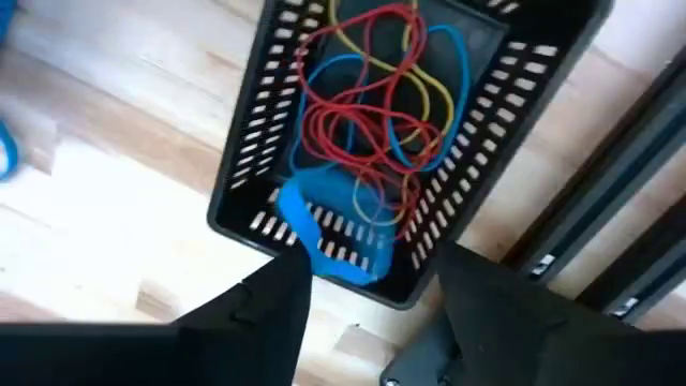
The lateral shift required before the jaws line up with the black bin seen at 527,35 is 2.7 in to the right.
Only counting the approach direction, the black bin seen at 527,35 is forward of the fingertip plane by 2.7 in.
